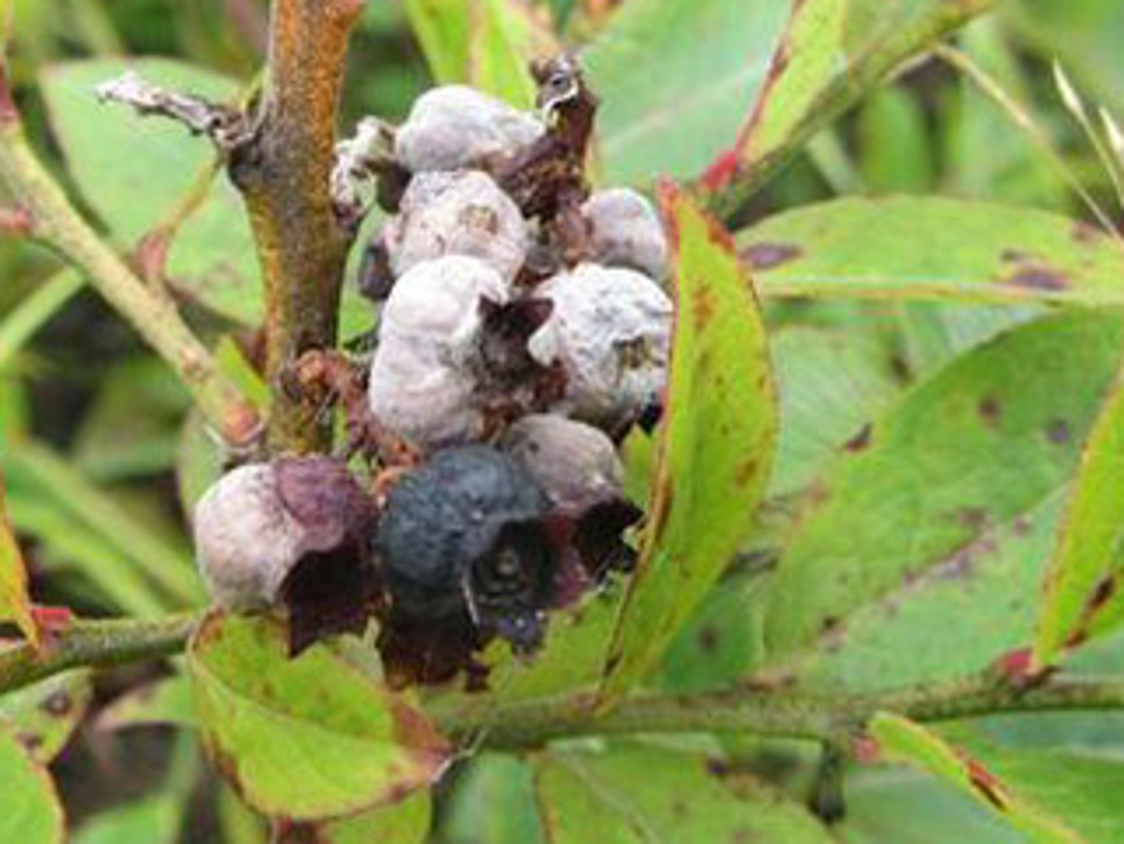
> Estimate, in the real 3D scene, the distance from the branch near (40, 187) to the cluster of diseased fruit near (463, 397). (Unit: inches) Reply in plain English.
Roughly 1.4 in.
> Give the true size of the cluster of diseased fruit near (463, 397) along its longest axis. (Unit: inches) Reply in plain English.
close to 0.8 in
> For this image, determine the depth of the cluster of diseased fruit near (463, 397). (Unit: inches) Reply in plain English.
5.1 in or so.
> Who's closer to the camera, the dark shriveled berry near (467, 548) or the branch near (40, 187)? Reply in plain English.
The dark shriveled berry, by the look of it.
